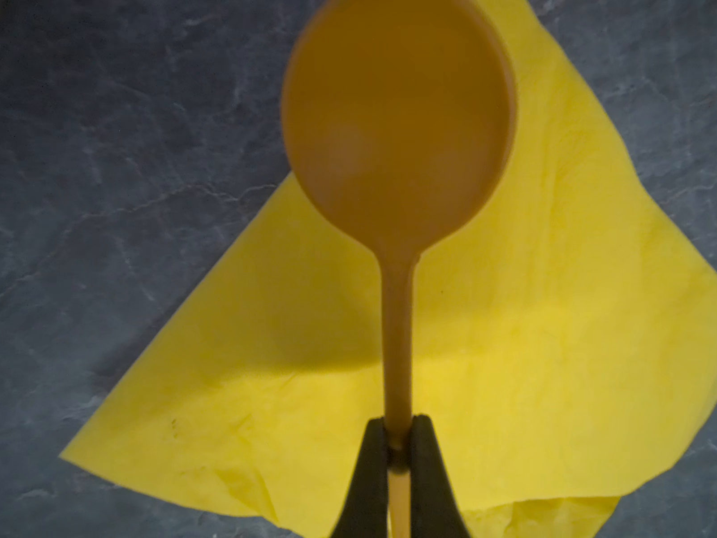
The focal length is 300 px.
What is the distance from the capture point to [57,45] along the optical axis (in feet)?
0.31

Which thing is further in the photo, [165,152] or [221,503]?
[221,503]

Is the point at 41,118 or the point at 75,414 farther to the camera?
the point at 75,414

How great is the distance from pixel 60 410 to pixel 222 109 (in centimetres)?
12.0

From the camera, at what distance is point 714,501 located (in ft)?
0.49

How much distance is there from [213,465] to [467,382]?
0.337 feet

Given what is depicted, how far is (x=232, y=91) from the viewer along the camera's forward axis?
0.315 ft

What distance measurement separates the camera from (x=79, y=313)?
0.12 meters

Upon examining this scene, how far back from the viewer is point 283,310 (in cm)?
11.2

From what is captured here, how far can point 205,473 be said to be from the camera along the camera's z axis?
0.12m

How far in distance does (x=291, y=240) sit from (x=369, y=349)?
48 mm

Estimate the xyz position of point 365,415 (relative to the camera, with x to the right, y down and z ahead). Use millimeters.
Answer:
(4, 56, 124)

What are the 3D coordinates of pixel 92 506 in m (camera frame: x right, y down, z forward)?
(-0.108, 0.091, 0.139)

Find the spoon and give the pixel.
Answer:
(399, 117)

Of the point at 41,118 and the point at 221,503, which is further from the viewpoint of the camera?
the point at 221,503

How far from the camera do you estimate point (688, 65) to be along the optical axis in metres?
0.09

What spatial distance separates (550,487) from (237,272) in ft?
0.54

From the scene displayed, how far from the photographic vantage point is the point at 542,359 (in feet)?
0.38
